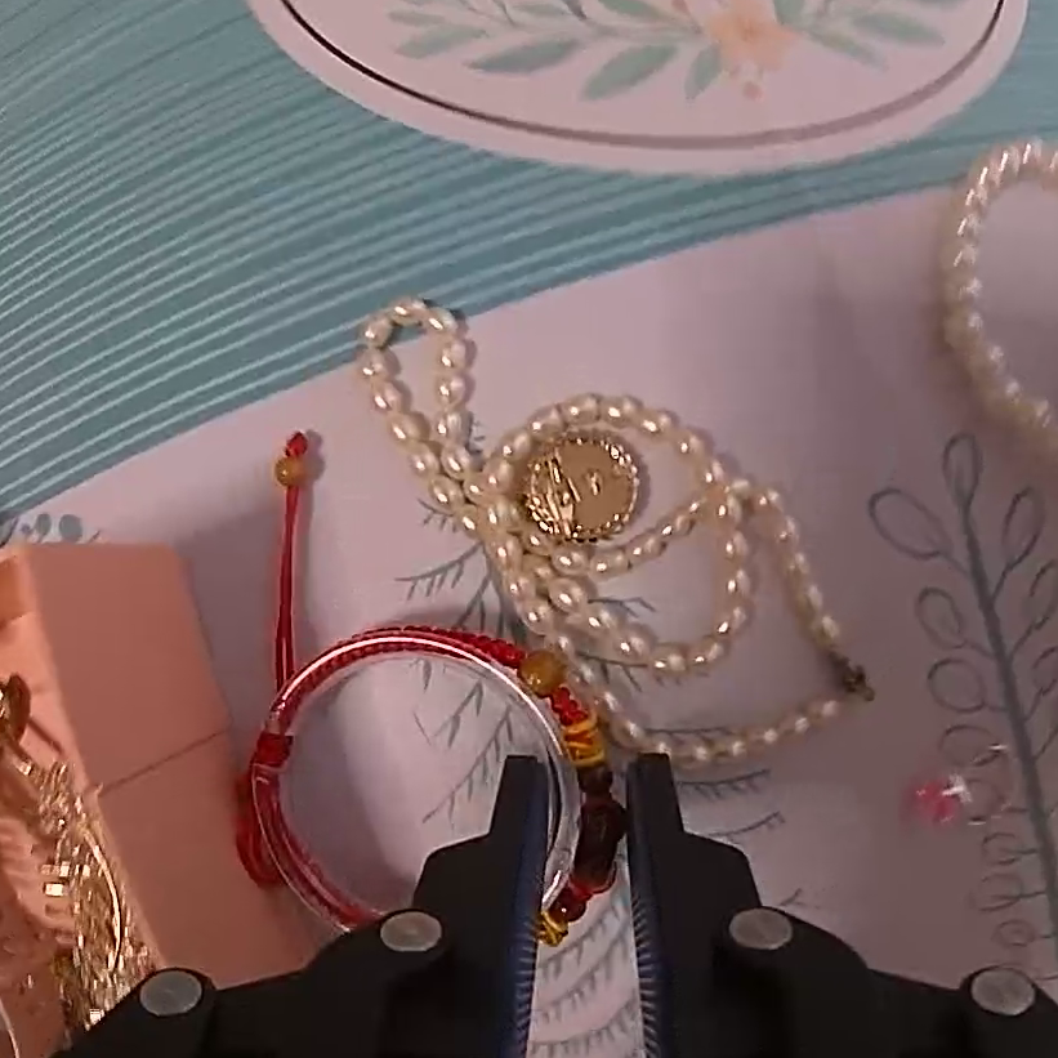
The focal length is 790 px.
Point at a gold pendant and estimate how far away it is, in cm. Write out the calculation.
Location: (584, 481)
Opposite edges: (523, 485), (642, 485)
Apparent size = 642 − 523 = 119 px
Real size ≈ 2.4 cm
Depth = focal length × real size ÷ apparent size = 790 × 2.4 ÷ 119 = 15.9 cm
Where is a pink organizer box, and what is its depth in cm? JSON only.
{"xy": [97, 626], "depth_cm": 11.6}
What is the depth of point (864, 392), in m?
0.16
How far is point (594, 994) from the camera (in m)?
0.16
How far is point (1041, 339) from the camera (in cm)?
16.2
